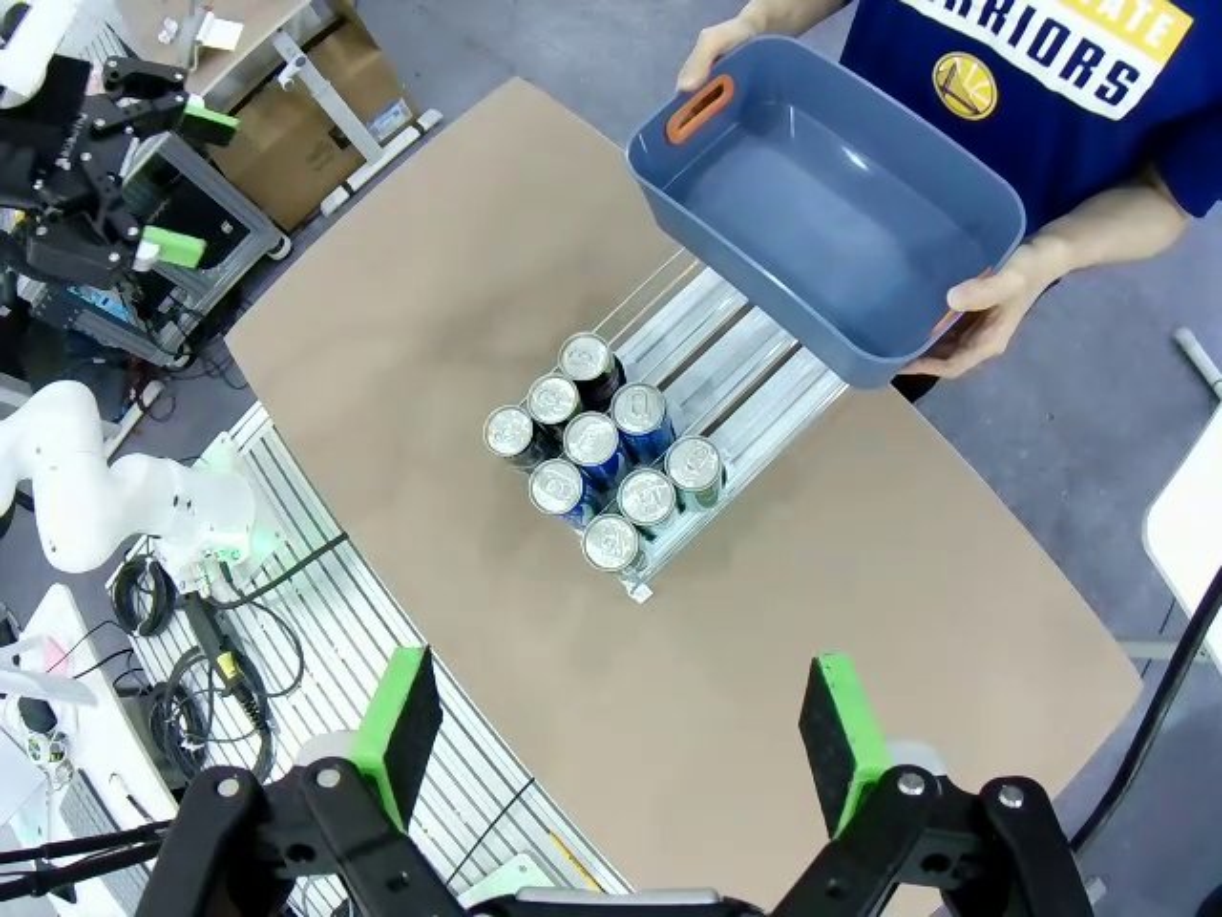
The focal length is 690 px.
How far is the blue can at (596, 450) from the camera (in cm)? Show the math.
Real span ~ 4.9 cm
Edge pixels: (579, 467), (618, 430)
Apparent span = sqrt((618 - 579)**2 + (467 - 430)**2) = 54 px
Distance = focal length * real span / apparent span = 690 * 4.9 / 54 = 62.6 cm
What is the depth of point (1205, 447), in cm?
65.6
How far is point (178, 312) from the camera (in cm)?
182.3
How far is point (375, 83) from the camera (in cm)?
169.9
